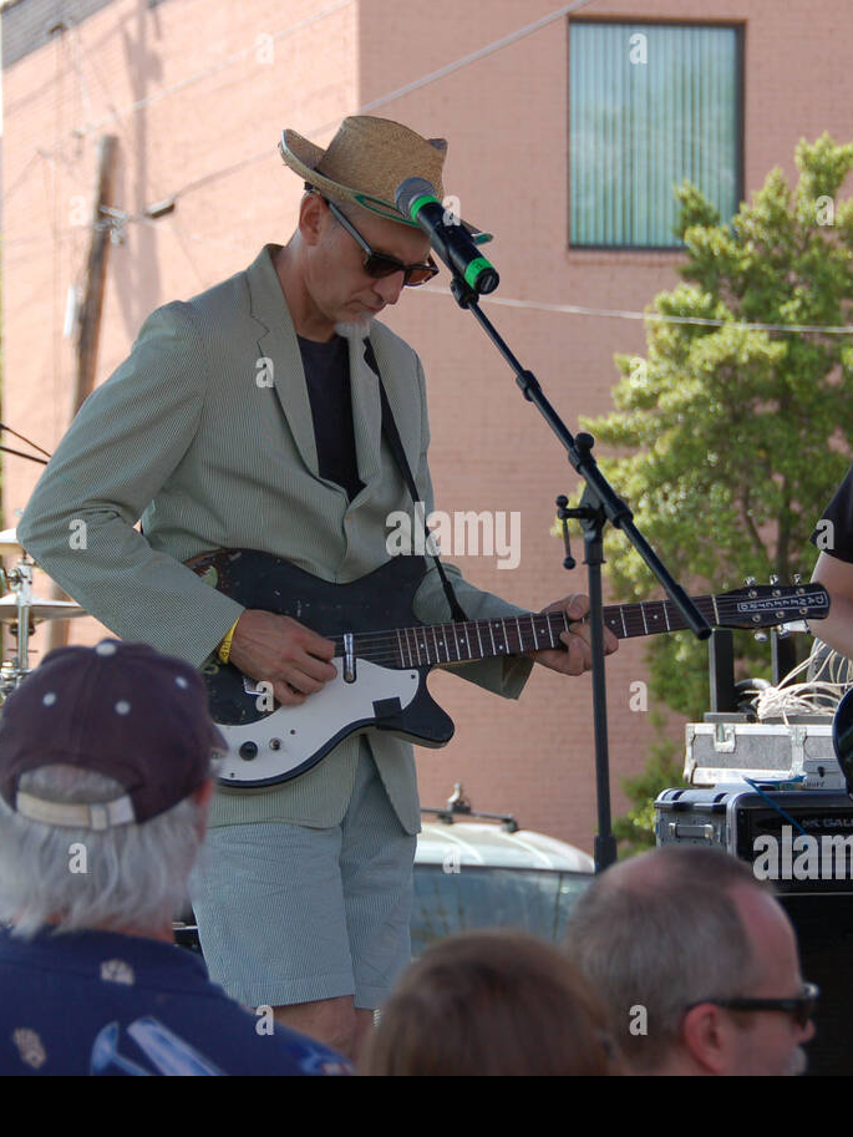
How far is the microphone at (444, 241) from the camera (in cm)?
330.5
